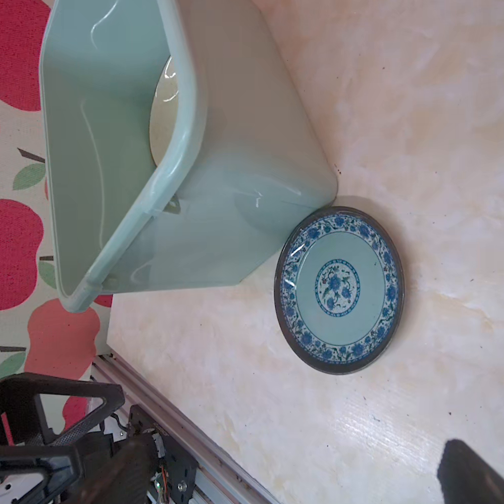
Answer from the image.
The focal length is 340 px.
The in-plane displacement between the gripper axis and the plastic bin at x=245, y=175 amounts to 32 mm to the left and 30 mm up.
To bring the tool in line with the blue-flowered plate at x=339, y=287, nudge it right.
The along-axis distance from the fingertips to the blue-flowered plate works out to 233 mm.
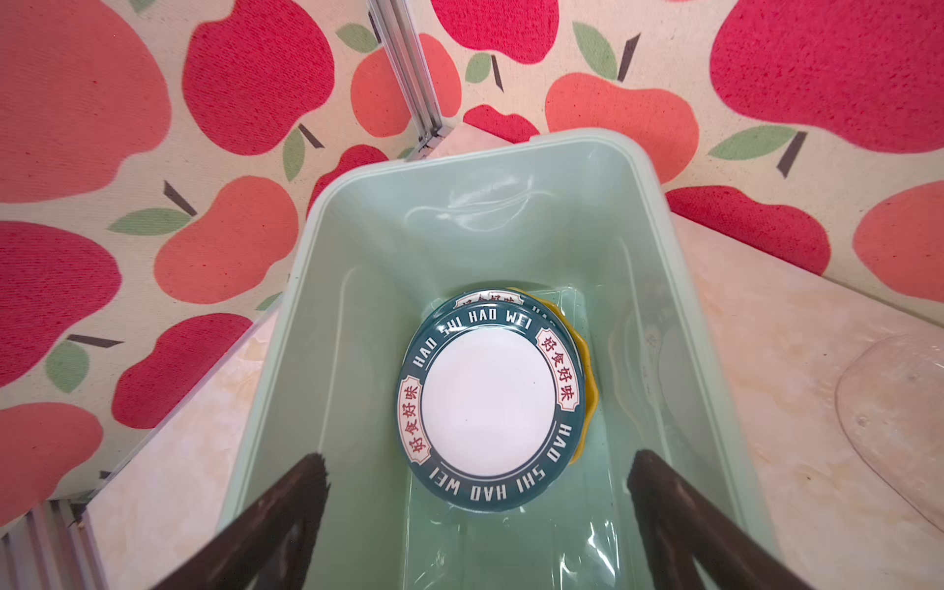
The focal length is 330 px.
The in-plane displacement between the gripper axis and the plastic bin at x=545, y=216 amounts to 68 mm to the right and 1 mm up.
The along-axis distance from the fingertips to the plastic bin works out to 235 mm.
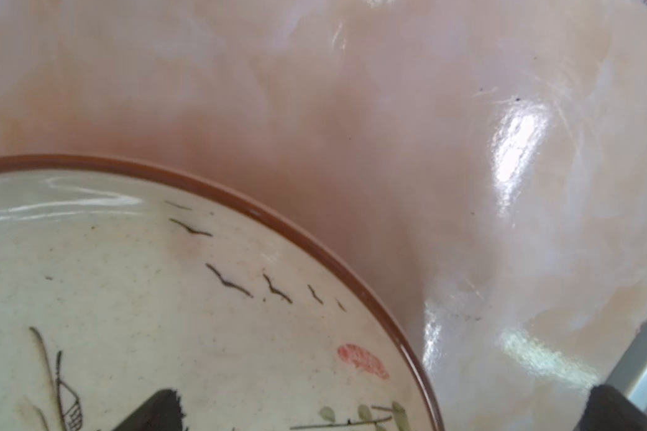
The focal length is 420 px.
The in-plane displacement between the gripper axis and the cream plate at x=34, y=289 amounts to 103 mm to the left and 1 mm up.
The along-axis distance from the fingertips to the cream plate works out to 37 mm.
